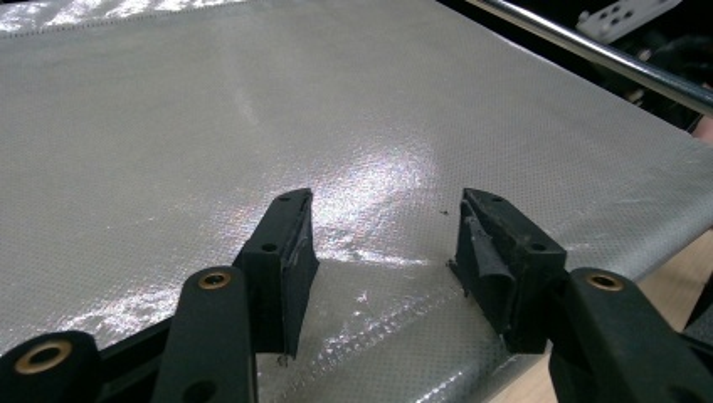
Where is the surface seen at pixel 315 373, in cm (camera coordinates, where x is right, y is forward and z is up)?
(-1.1, 9.7, -4.7)

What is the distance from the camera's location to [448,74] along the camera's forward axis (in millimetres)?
265

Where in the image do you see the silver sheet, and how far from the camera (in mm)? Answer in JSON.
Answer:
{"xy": [254, 109], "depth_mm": 231}

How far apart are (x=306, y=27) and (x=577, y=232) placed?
10.56 inches

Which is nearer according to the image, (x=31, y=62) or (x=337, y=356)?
(x=337, y=356)

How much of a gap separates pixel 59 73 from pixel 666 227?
381mm

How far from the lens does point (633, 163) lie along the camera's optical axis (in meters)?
0.200

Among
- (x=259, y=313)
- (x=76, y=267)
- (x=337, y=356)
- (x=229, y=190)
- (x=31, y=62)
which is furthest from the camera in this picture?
(x=31, y=62)

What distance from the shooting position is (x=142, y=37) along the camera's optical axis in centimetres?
30.1

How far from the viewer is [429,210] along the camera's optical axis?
0.575 ft

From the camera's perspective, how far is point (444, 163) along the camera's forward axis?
0.199 metres

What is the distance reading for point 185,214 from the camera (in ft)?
0.561

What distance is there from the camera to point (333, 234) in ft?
0.539

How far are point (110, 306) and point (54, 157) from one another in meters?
0.126

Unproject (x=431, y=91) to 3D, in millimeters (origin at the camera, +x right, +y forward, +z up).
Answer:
(53, 250, 75)

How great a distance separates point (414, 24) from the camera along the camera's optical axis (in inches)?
12.74

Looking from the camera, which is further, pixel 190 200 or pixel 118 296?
pixel 190 200

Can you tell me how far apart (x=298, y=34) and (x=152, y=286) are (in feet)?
0.816
